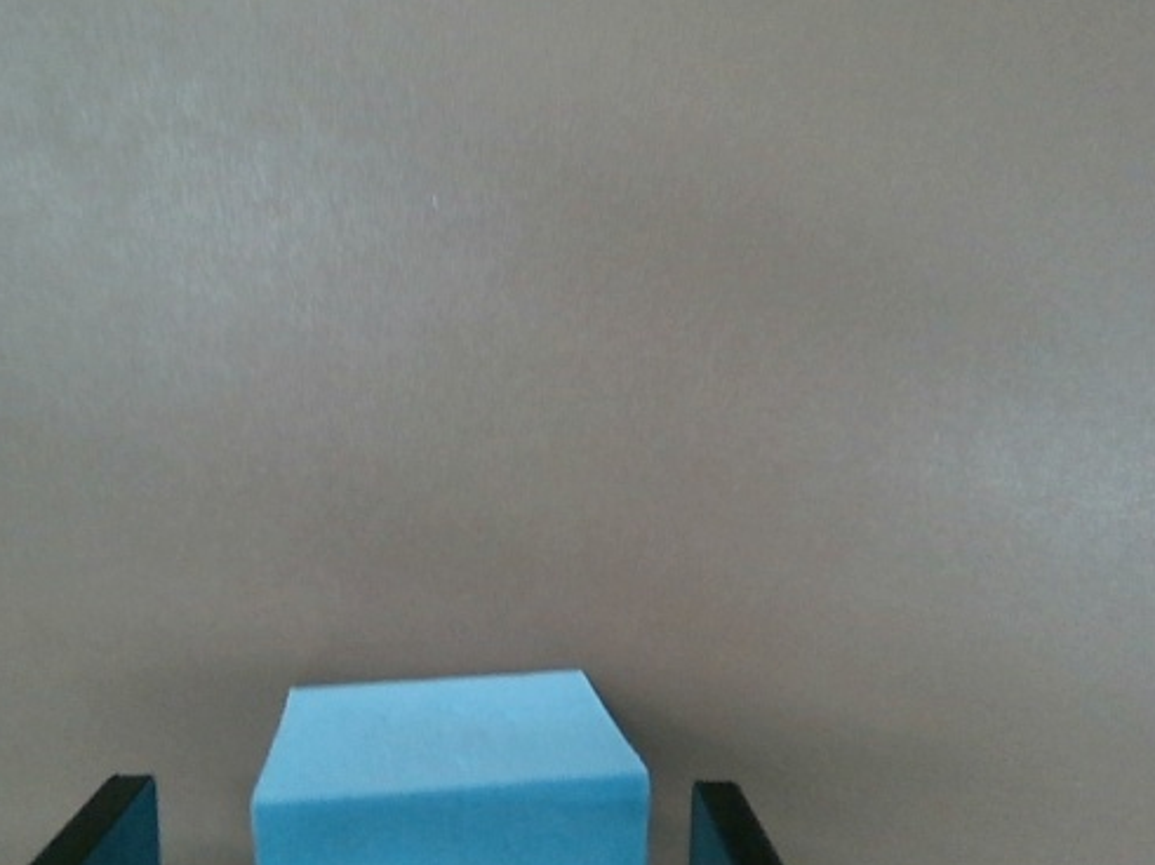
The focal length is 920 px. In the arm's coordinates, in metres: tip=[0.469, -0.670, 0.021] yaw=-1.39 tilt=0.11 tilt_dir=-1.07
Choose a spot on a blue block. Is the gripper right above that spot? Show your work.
Blue block: at (443, 845)
Spot straight below the gripper: (427, 798)
Offset right in the image: about 0.001 m
Offset up in the image: about 0.005 m (as if seen from straight overhead; perspective puts the point's pixel below the landing spot)
Image right, in the arm's axes = (cos(yaw), sin(yaw)) = (cos(-1.39), sin(-1.39)) = (0.180, -0.984)
Image up, in the arm's axes = (-sin(yaw), cos(yaw)) = (0.984, 0.180)
Move = offset right * image right + offset up * image up = 0.001 * (0.180, -0.984) + 0.005 * (0.984, 0.180) = (0.005, 0.000) m
Target = tip + move = (0.469, -0.670) + (0.005, 0.000) = (0.474, -0.670) m
Distance to move = sqrt(0.005^2 + 0.000^2) = 0.005 m
Lined up (within 0.02 m)? 0.005 < 0.02, so yes
